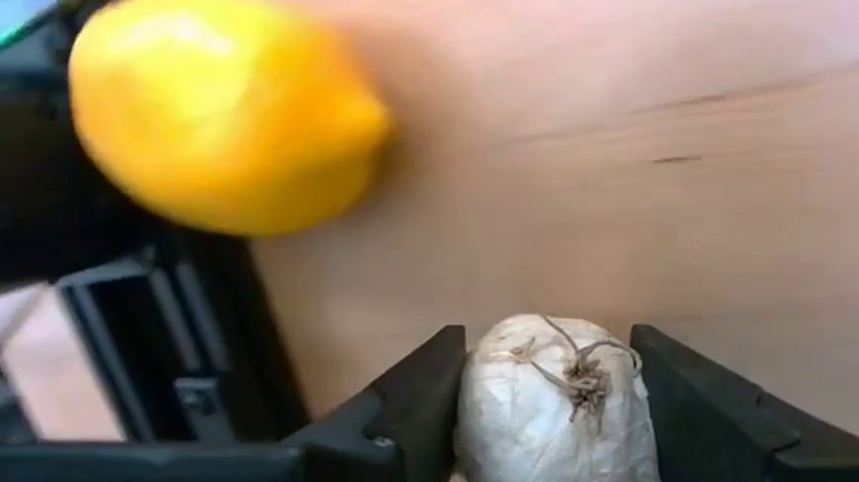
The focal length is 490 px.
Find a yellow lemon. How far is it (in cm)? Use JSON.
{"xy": [233, 120], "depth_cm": 9.0}
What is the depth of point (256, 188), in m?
0.095
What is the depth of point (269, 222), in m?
0.102
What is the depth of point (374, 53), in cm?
11.8
